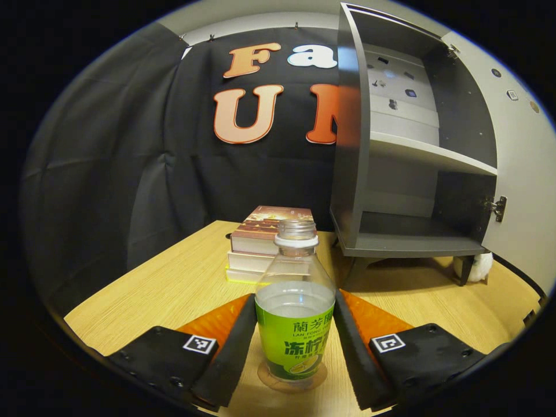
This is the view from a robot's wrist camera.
For my depth test, please say which of the spot at (431, 221) and the spot at (361, 175) is the farther object. Answer in a sentence. The spot at (431, 221) sits farther back.
For my depth test, please say which of the spot at (299, 264) and the spot at (234, 150) is the farther object. Answer in a sentence. The spot at (234, 150) sits farther back.
For my depth test, please say which of the spot at (310, 70) and the spot at (200, 101) is the farther object. Answer in a sentence. The spot at (200, 101) sits farther back.
Please report the distance between the lens and the spot at (381, 279). Tell me briefly. 351 mm.
If you measured straight from the spot at (431, 221) to the spot at (381, 279) with a ruler, what would you get? Answer in a sentence. The distance is about 265 mm.
What's the straight distance from the spot at (310, 70) over to the spot at (361, 175)? Tell me briefly. About 684 mm apart.
